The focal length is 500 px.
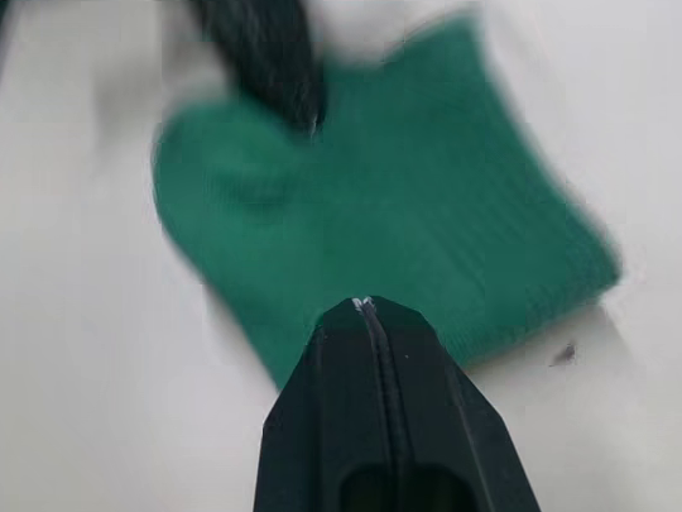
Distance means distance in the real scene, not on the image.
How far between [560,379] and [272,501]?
11.0 cm

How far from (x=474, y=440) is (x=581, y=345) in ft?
0.326

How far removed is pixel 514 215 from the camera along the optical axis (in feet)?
0.493

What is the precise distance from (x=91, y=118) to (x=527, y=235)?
7.75 inches

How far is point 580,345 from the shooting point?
0.145 meters

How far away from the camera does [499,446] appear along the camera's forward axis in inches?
2.44

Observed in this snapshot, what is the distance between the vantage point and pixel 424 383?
0.219 feet

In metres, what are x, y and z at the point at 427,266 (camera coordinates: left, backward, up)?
(-0.024, -0.140, -0.003)

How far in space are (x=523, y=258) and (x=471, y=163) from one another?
35 mm

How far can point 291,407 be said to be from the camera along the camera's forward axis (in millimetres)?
66

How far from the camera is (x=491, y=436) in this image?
0.207 ft

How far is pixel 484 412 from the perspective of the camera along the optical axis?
6.6cm

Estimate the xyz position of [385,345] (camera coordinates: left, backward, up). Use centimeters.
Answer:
(-0.6, -7.3, -1.3)

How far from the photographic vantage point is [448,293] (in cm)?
13.7

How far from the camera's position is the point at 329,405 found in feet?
0.201

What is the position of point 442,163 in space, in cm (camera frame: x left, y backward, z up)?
(-3.2, -15.9, 2.9)
